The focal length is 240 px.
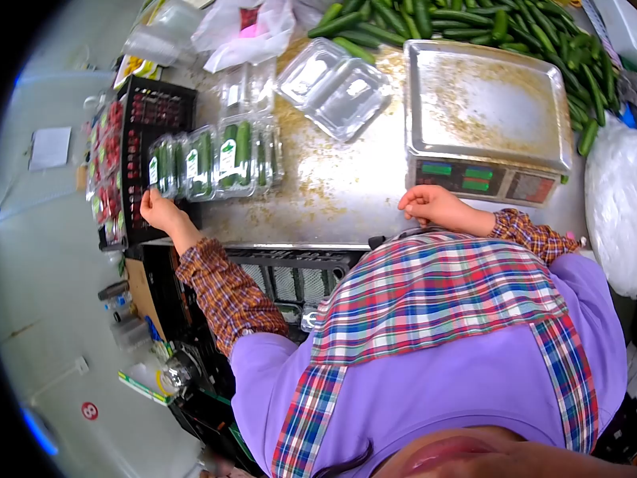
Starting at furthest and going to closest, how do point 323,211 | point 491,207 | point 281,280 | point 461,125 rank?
point 281,280
point 323,211
point 491,207
point 461,125

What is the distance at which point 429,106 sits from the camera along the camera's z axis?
0.35m

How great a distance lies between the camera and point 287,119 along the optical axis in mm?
551

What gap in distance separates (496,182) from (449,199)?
5.94 inches

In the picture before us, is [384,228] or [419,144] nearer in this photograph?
[419,144]

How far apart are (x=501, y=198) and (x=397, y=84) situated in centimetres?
33.5

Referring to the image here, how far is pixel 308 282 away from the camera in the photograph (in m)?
0.77

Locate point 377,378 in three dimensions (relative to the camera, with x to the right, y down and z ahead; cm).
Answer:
(4.5, 11.5, 17.4)

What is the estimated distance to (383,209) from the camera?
0.51 metres

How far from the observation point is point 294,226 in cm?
59.7

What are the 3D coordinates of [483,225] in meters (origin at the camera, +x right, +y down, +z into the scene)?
(0.243, -0.022, 0.302)

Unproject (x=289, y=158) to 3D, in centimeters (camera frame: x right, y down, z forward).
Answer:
(-7.4, -19.4, 57.1)

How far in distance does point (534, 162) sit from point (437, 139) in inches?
7.45

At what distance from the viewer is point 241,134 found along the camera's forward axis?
452 millimetres

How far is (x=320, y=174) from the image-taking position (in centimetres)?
54.9

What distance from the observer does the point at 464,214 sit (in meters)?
0.32

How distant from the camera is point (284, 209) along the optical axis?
59.9cm

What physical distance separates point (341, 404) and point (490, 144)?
0.44 metres

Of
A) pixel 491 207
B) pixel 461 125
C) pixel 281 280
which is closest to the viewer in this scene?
pixel 461 125

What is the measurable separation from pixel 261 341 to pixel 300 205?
35.2 centimetres

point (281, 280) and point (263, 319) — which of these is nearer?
point (263, 319)

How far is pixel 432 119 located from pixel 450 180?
0.12 metres
